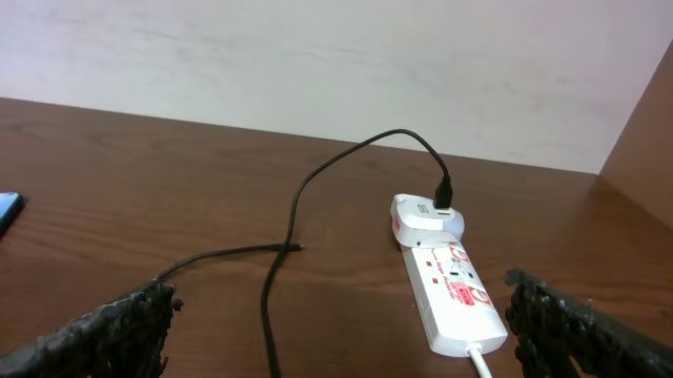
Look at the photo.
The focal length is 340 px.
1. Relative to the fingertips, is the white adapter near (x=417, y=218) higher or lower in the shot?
higher
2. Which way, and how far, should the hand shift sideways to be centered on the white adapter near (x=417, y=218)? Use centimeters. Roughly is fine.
right 8 centimeters
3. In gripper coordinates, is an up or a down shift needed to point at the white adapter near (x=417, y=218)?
down
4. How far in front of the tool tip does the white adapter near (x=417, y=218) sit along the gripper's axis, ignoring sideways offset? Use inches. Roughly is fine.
8 inches
